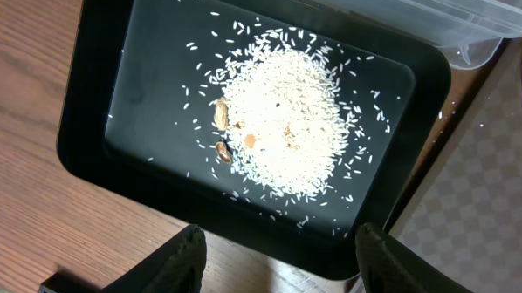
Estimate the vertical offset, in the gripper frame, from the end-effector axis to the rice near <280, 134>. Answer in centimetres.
down by 3 cm
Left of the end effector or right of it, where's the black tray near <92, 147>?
left
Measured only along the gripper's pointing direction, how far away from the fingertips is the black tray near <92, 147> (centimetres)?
16 cm
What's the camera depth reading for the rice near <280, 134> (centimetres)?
24 cm
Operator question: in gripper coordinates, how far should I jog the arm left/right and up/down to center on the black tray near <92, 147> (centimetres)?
left by 17 cm; down by 5 cm
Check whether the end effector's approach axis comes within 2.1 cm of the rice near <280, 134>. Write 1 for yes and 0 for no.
0
